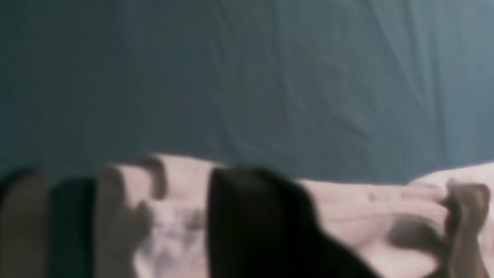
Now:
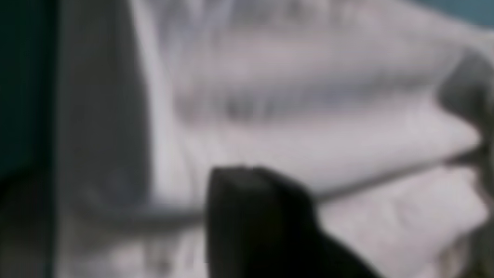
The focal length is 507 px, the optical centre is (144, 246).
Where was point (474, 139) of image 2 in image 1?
[432, 265]
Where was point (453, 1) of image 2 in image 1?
[395, 163]
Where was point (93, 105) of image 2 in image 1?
out of view
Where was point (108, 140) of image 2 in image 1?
out of view
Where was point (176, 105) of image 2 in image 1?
out of view
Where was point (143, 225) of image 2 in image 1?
out of view
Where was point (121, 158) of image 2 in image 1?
out of view
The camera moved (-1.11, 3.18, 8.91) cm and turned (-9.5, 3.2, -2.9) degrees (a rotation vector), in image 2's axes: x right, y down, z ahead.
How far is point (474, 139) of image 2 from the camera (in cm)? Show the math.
Same point in image 1: (432, 265)
Lens distortion: small
Without the rotation = (432, 265) rotated by (9.5, -3.2, 2.9) degrees = (398, 195)
Shift in x = 398 − 474 = -76 px
Pixels from centre = 398 − 144 = 254 px
Depth = (focal length × move right − pixels from centre × move ahead) / shift = (507 × (-1.11) − 254 × 8.91) / (-76) = (-562.77 − 2263.14) / (-76) = -2825.91 / (-76) = 37.2 cm
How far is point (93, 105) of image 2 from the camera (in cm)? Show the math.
Same point in image 1: out of view, so can't triangulate
Estimated depth ≈ 12.6 cm
